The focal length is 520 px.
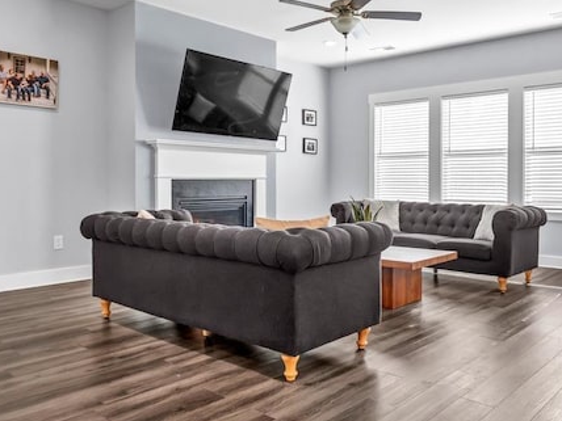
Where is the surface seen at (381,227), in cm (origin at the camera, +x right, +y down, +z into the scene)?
(58, 10, 299)

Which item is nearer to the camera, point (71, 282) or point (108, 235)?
point (108, 235)

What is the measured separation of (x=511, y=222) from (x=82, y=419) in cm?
370

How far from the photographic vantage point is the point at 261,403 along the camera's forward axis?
7.81ft

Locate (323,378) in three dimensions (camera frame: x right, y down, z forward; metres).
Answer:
(0.22, 0.85, 2.66)

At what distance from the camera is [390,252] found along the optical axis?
173 inches

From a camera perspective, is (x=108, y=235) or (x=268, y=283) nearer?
(x=268, y=283)

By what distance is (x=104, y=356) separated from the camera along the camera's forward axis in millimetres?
3090

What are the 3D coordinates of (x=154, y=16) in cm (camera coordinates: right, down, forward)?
(-127, -196, 532)

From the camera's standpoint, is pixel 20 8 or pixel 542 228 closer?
pixel 20 8

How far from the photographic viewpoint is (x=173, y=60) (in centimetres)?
549

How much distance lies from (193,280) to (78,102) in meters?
3.16

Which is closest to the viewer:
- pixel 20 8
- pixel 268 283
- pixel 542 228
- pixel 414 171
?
pixel 268 283

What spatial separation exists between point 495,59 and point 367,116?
79.7 inches

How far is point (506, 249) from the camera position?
14.8 feet

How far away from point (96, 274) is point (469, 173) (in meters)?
4.67

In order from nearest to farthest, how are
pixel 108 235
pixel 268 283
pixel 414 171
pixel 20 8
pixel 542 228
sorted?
pixel 268 283, pixel 108 235, pixel 20 8, pixel 542 228, pixel 414 171

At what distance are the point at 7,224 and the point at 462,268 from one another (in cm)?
422

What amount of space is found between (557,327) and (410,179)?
3928mm

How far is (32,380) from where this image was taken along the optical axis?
2733 millimetres

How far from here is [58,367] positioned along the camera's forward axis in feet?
9.55

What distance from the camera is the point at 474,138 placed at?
646 cm

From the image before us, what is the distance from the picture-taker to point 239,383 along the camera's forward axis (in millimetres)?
2624
